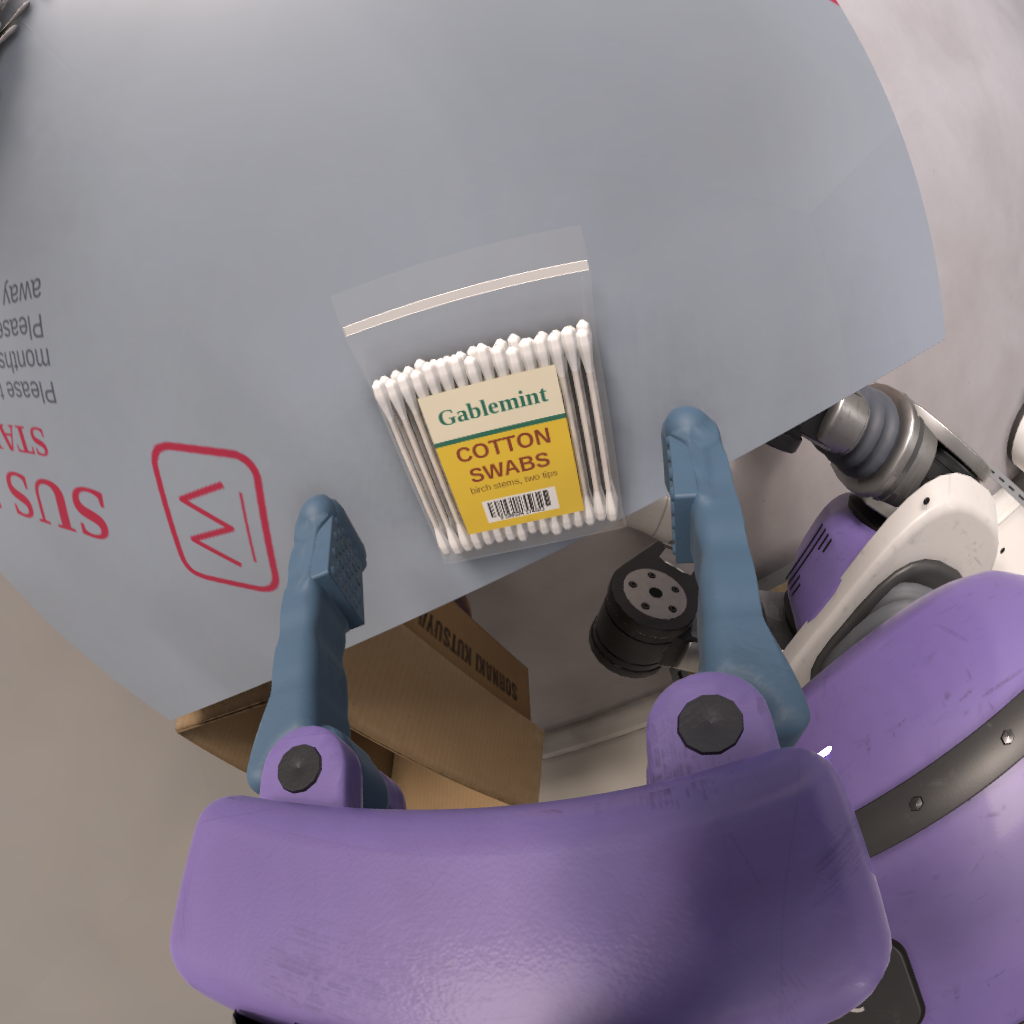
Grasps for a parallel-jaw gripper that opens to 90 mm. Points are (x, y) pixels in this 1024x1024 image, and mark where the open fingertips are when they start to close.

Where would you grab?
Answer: [[385, 473], [629, 416]]

